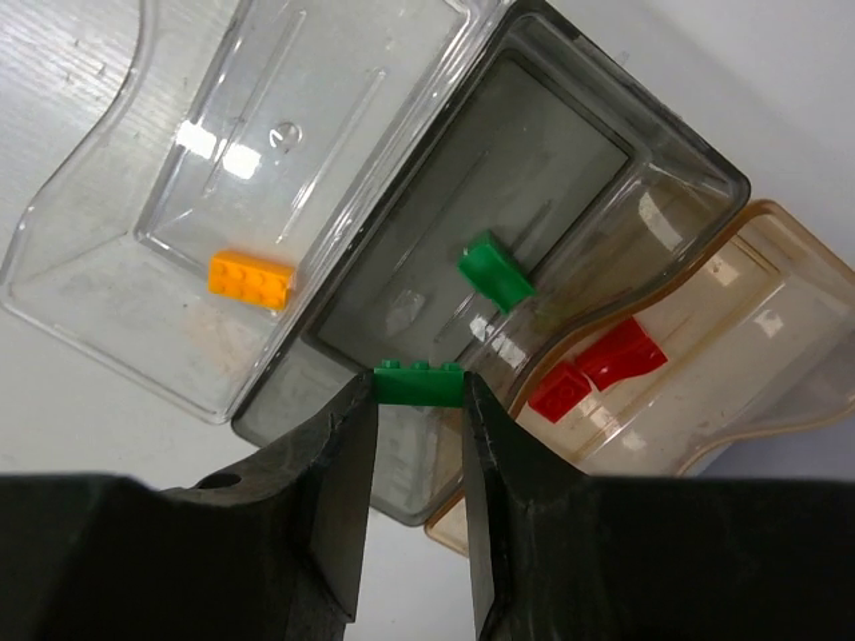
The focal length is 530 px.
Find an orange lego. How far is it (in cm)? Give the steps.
Location: (247, 279)
Edge pixels: (209, 268), (288, 290)
Size in the image = √((288 − 209)² + (290 − 268)²) = 82 px
Real size ≈ 3.2 cm
Depth = focal length × real size ÷ size in the image = 530 × 3.2 ÷ 82 = 20.7 cm
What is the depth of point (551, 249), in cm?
21.2
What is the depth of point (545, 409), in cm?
24.0
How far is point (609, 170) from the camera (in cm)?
19.7
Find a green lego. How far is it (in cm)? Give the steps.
Location: (420, 386)
Edge pixels: (417, 405), (419, 363)
Size in the image = √((419 − 417)² + (405 − 363)²) = 42 px
Real size ≈ 1.1 cm
Depth = focal length × real size ÷ size in the image = 530 × 1.1 ÷ 42 = 13.9 cm
